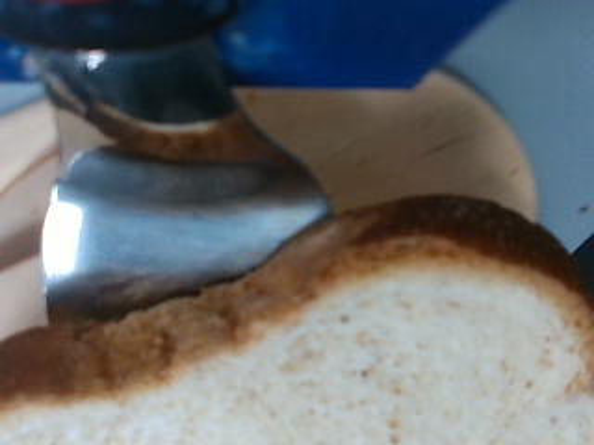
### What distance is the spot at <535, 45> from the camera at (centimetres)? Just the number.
14.7

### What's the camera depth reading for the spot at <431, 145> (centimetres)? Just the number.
13.2

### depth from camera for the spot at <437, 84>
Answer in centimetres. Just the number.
12.6

